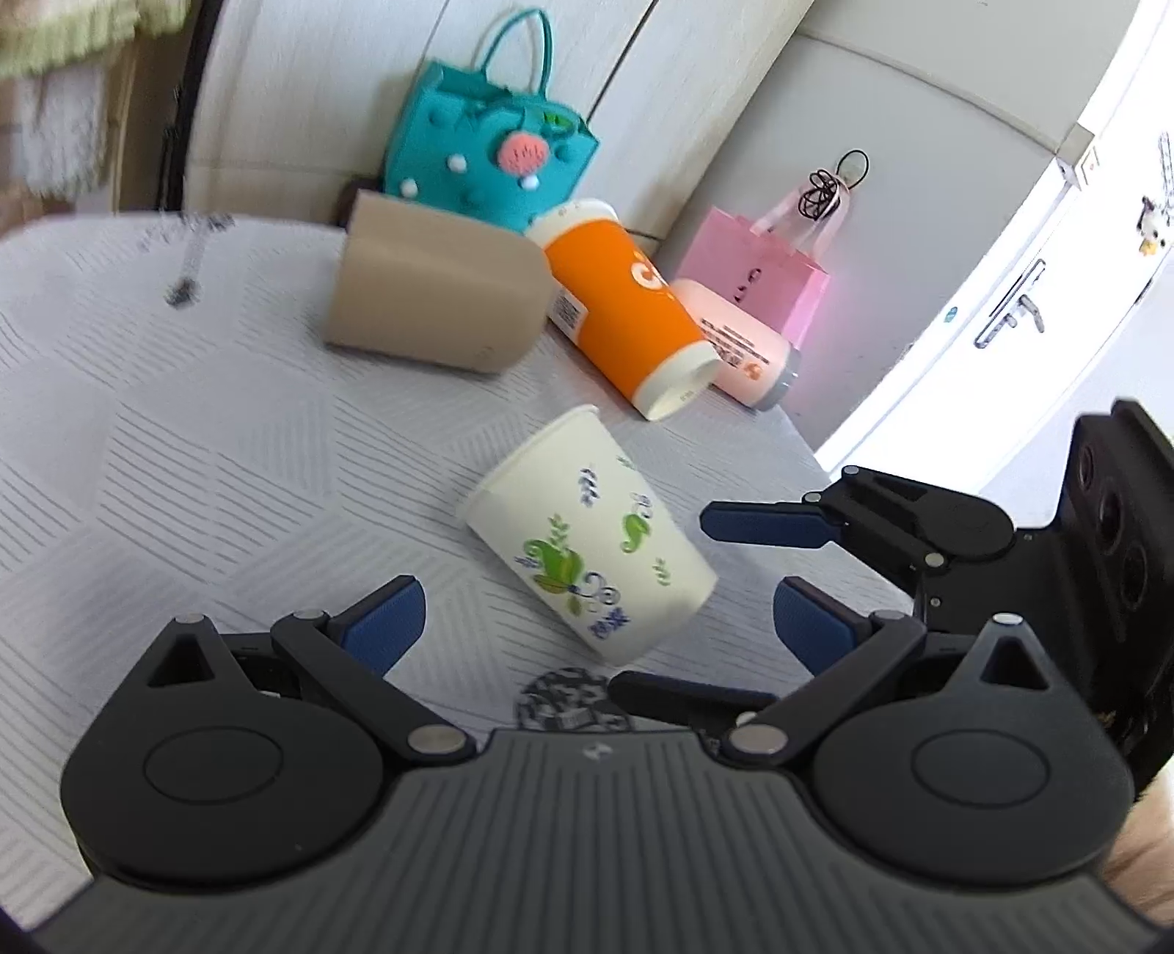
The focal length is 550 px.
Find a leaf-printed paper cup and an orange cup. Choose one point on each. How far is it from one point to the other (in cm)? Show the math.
Leaf-printed paper cup: pixel (569, 511), depth: about 17.7 cm
Orange cup: pixel (617, 310), depth: about 31.4 cm
Gap in the image plane: about 10.5 cm
Depth gap = 31.4 - 17.7 = 13.7 cm
Total distance = sqrt(gap in the image plane^2 + depth gap^2) = sqrt(10.5^2 + 13.7^2) = 17.3 cm
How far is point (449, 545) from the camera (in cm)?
20.9
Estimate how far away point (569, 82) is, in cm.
84.0
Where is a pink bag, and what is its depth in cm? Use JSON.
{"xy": [735, 256], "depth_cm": 99.9}
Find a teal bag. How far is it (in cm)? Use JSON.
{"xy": [483, 150], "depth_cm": 69.2}
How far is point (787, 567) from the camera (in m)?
0.31
